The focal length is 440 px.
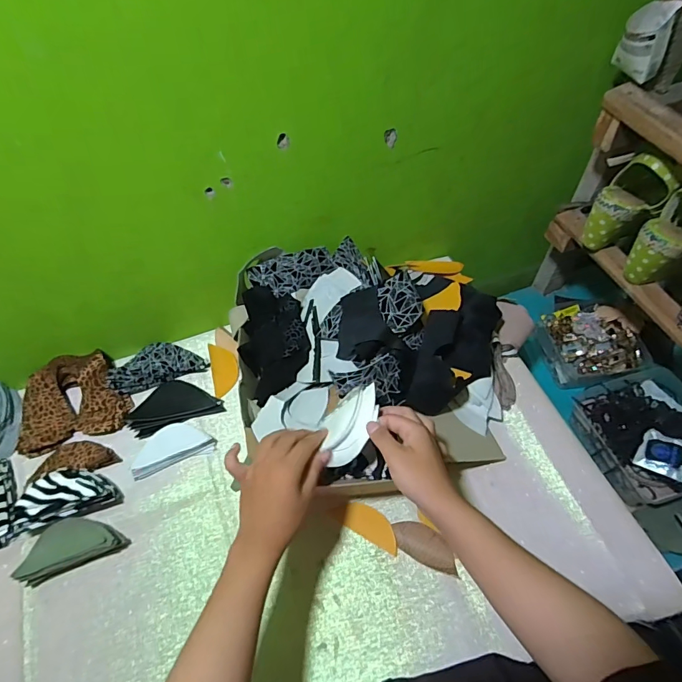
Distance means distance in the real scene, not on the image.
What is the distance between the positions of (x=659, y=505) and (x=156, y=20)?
87.5cm

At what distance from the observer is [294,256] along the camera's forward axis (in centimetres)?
68.8

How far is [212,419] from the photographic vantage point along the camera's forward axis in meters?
0.689

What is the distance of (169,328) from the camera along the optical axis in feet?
2.438

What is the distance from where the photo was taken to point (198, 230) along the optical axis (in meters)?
0.613

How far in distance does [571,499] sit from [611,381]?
28.7cm

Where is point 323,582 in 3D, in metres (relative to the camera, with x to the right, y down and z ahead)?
(-0.022, 0.308, 0.550)

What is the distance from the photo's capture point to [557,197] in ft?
2.648

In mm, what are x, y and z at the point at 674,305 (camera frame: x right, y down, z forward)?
(468, -49, 617)

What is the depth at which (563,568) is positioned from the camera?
0.557 meters

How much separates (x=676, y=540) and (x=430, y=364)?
46.8cm

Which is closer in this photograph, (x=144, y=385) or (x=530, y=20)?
(x=530, y=20)

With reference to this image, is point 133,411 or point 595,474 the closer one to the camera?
point 595,474

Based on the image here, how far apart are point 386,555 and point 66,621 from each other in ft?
1.331

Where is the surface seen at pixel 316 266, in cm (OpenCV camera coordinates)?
(-3.9, -11.7, 69.7)

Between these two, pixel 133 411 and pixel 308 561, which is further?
pixel 133 411

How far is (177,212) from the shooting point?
23.07 inches

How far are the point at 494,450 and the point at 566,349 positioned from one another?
29.7cm

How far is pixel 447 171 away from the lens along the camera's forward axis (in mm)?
687

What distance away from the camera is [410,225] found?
752 mm

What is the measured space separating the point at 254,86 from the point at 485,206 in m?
0.477
